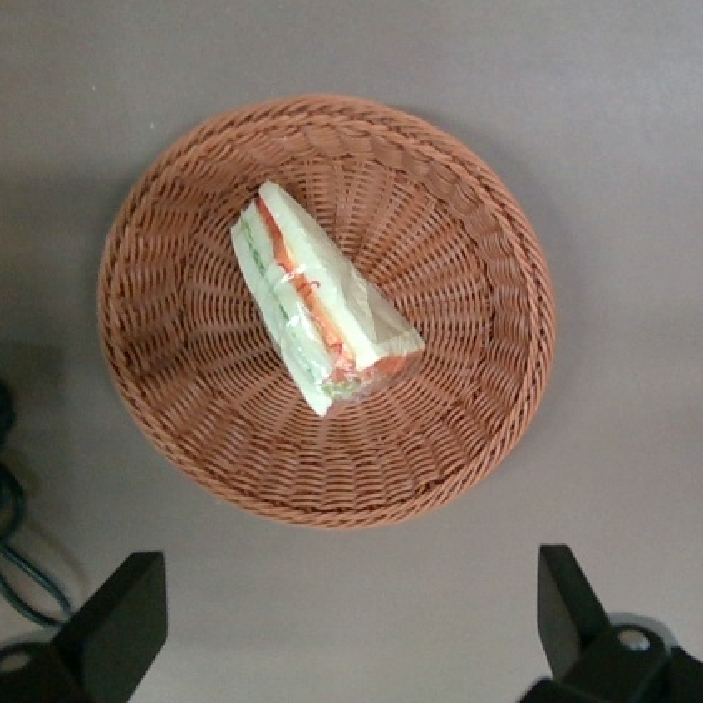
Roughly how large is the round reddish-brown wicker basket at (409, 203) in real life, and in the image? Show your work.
True size ≈ 28.9 cm
Edges: (100, 312), (554, 312)
Size in pixels = 554 - 100 = 454 px
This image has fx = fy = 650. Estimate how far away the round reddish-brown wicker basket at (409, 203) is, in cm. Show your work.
Distance = focal length × true size / size in pixels = 650 × 28.9 / 454 = 41.4 cm
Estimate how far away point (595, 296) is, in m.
0.468
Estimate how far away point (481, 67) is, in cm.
41.8
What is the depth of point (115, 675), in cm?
11.8
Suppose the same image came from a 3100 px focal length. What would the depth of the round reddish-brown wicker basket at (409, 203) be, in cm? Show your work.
Distance = focal length × true size / size in pixels = 3100 × 28.9 / 454 = 197.3 cm
